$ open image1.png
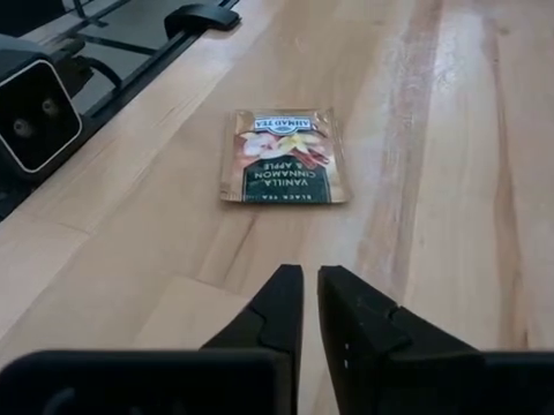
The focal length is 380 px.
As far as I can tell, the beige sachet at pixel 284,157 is 0.20 m from the camera.
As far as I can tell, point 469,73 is 0.28 m from the camera.
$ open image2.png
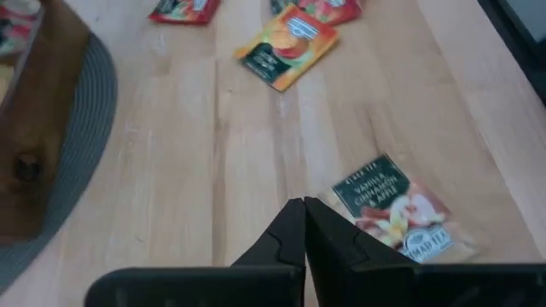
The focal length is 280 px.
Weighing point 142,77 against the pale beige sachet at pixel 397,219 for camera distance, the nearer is the pale beige sachet at pixel 397,219.
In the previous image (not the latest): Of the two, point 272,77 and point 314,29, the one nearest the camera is point 272,77.
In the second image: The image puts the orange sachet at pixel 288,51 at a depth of 0.24 m.
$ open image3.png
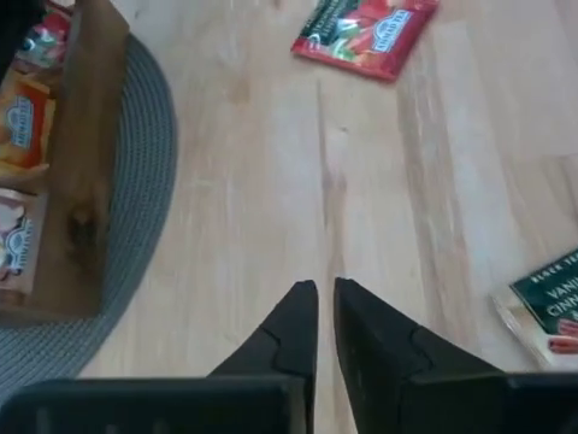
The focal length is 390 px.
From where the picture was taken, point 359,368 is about 0.08 m away.
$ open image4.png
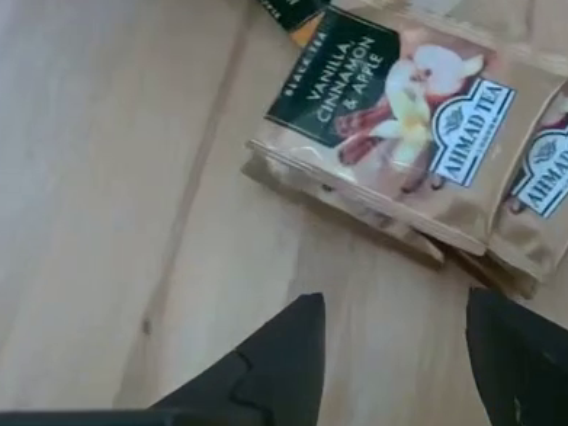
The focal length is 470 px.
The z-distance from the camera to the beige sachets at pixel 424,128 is 0.13 m.
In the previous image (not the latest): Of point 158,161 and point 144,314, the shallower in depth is point 144,314.
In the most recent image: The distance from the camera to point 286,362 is 0.07 m.
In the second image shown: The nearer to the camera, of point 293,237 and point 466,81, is point 293,237.
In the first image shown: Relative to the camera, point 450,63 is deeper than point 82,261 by 0.12 m.
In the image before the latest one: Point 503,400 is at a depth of 0.04 m.
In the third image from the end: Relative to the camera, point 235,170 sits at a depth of 0.20 m.
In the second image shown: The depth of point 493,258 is 0.15 m.
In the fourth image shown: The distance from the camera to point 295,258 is 0.16 m.
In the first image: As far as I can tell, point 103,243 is 0.17 m from the camera.
